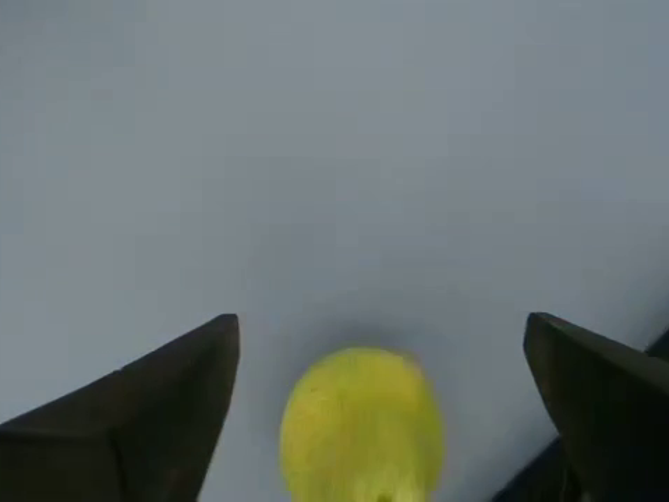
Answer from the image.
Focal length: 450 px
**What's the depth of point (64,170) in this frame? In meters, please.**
0.208

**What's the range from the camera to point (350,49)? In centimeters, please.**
20.0

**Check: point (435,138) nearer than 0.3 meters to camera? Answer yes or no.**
Yes

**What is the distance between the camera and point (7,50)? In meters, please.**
0.202

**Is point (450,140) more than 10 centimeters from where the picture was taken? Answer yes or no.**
Yes

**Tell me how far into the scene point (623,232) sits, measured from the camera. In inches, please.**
8.2

